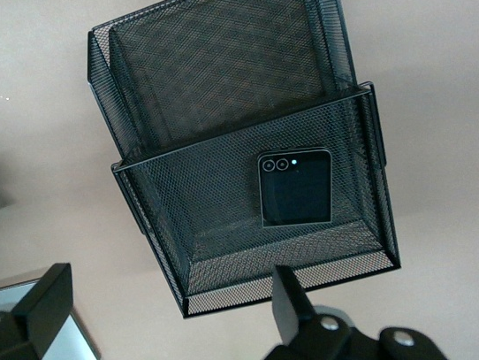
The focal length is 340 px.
A gripper closing on the square black folded phone needs an opening of about 70 millimeters.
